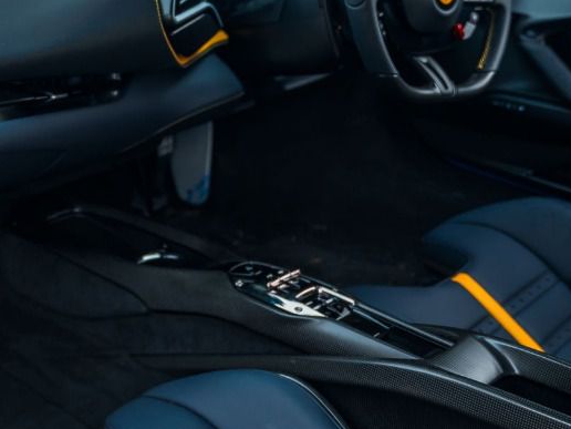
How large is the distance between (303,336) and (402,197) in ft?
3.22

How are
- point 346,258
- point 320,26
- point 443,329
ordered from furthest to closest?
point 346,258
point 320,26
point 443,329

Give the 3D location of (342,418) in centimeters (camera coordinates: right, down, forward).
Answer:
(8, 30, 163)

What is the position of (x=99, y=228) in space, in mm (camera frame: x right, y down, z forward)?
(-418, 33, 2437)

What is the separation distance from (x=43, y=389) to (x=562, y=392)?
1.16m

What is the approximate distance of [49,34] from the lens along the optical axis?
1840 millimetres

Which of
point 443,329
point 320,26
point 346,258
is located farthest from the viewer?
point 346,258

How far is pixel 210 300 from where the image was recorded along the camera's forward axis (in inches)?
82.5

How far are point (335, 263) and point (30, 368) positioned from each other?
0.78 metres

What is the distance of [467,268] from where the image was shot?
2124 mm

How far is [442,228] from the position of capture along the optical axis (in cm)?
228

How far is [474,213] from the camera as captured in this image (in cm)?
231

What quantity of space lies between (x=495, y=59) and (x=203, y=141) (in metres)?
0.74

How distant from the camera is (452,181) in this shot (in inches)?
109

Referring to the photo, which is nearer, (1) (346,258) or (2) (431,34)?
(2) (431,34)

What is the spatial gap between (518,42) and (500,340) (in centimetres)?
101

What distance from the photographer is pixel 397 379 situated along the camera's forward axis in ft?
5.14

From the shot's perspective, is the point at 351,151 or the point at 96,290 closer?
the point at 96,290

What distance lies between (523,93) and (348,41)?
517 millimetres

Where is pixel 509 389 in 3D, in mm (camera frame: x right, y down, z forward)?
(328, 257, 1682)

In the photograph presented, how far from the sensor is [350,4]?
6.75ft

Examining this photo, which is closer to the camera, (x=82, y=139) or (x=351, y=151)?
(x=82, y=139)

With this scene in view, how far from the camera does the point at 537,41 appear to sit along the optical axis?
8.42 ft
